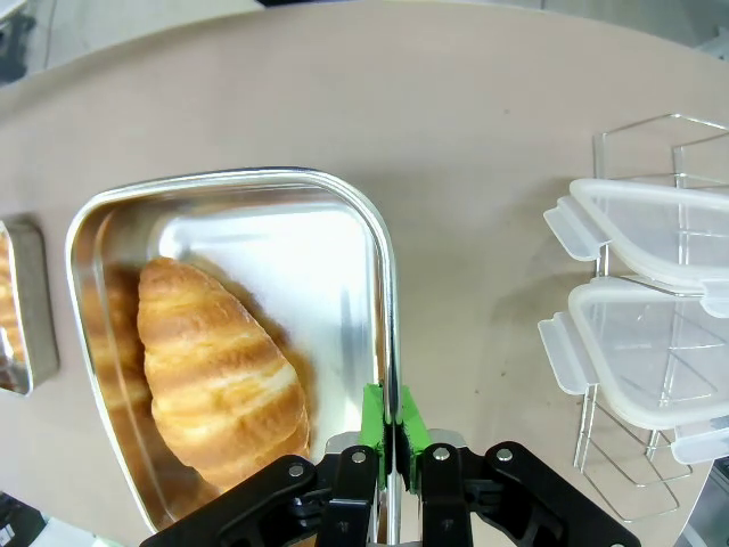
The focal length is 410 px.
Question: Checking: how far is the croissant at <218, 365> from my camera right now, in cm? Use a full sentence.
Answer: In this image, the depth of the croissant at <218, 365> is roughly 17.2 centimeters.

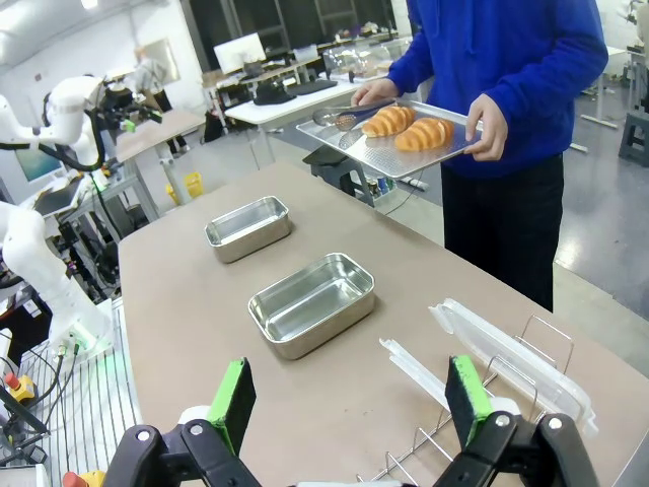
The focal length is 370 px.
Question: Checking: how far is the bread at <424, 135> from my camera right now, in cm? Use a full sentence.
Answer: In this image, the depth of the bread at <424, 135> is roughly 61.3 centimeters.

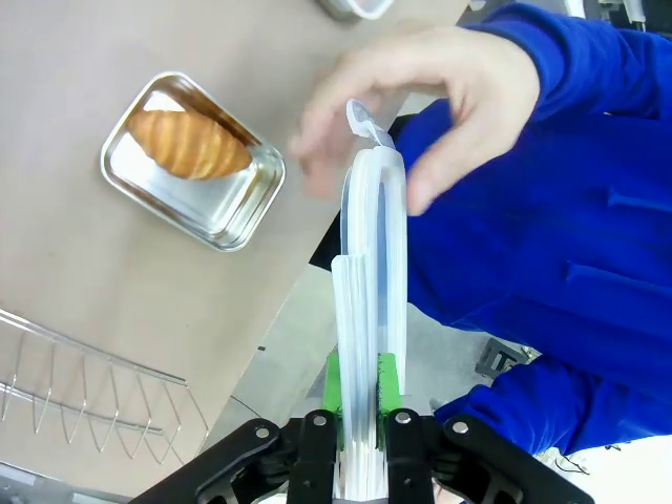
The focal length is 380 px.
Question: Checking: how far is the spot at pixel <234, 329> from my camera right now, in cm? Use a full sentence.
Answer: In this image, the depth of the spot at pixel <234, 329> is roughly 49.1 centimeters.

